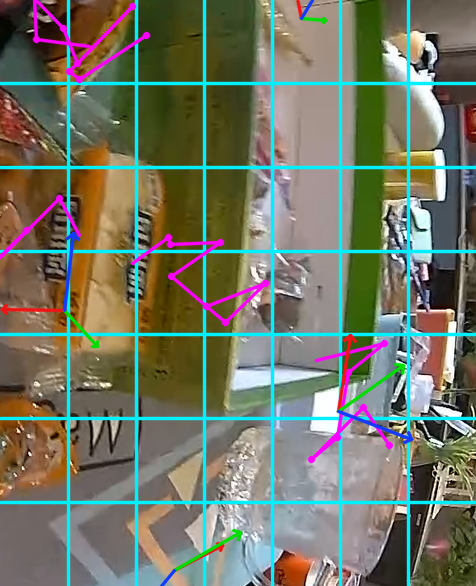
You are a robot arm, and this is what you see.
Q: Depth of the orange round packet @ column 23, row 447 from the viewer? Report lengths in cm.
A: About 19.2 centimetres
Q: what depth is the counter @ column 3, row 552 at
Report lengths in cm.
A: About 20.7 centimetres
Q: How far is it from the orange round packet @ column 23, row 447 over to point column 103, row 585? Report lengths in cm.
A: About 11.8 centimetres
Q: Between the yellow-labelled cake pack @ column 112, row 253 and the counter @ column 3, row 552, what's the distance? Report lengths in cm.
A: About 12.6 centimetres
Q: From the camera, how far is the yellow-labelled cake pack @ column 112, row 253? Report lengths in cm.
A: About 19.6 centimetres
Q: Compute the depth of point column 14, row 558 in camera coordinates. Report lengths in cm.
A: About 21.2 centimetres
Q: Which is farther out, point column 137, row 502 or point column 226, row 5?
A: Point column 137, row 502
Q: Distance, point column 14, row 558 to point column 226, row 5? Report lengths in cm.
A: About 23.7 centimetres
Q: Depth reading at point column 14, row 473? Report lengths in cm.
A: About 18.9 centimetres
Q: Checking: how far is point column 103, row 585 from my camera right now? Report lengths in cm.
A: About 26.6 centimetres
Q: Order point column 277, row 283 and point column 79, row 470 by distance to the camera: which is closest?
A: Point column 79, row 470
